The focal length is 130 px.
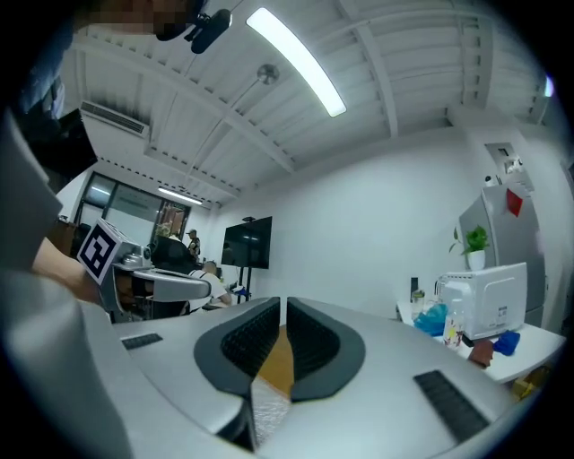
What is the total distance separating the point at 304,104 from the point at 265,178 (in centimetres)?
165.7

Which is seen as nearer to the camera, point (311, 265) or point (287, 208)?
point (311, 265)

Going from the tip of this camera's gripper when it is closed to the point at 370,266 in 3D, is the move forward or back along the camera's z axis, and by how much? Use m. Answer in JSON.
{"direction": "forward", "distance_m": 1.062}

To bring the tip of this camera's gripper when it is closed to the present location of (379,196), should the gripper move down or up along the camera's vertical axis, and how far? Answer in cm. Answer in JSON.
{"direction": "up", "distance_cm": 39.0}

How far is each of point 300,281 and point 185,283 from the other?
5.302 ft

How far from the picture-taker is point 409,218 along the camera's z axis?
3.391 ft

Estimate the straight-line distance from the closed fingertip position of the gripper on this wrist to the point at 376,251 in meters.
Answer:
1.398

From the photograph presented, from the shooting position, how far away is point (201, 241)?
11.829 ft

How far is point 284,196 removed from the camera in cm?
220.7

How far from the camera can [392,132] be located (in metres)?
1.204

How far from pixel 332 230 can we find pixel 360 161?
3.192ft

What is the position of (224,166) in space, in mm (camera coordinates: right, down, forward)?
(-1208, -1210, 2378)

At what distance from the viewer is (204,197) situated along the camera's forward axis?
3.589 m

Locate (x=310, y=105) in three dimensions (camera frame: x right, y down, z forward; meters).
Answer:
(0.286, -1.445, 1.253)

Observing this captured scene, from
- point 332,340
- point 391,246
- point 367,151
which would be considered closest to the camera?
point 332,340

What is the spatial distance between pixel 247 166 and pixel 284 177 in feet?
2.496

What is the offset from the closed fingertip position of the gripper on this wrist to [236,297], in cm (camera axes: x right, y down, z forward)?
(-91.6, 122.5, 214.5)

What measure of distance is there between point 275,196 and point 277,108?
1364mm

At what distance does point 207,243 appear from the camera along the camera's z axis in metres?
3.733

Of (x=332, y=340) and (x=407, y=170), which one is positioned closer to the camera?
(x=332, y=340)

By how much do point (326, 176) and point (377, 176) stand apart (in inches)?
26.86

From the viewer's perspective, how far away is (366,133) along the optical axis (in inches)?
58.11

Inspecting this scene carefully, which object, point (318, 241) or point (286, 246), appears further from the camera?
point (286, 246)

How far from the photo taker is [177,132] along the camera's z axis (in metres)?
1.501

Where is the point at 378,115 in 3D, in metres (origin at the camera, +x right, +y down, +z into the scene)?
(1.136, -1.402, 1.188)

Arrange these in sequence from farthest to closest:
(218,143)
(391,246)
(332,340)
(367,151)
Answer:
(218,143) → (367,151) → (391,246) → (332,340)

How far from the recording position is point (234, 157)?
7.055 feet
